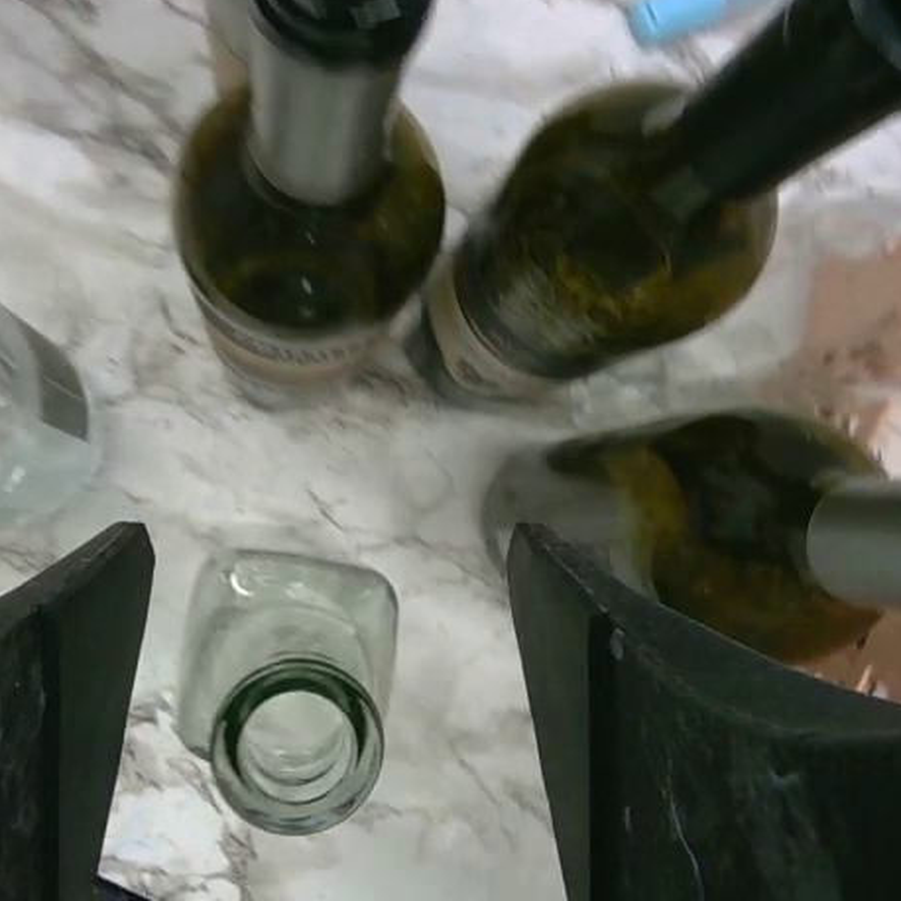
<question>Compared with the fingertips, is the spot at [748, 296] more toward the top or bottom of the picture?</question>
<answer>top</answer>
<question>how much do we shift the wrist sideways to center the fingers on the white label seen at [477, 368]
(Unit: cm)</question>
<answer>4.9 cm right</answer>
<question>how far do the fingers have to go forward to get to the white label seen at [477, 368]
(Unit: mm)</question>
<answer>146 mm</answer>
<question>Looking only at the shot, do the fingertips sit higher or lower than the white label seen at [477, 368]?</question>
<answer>lower</answer>
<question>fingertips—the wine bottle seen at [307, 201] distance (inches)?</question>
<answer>3.2 in</answer>
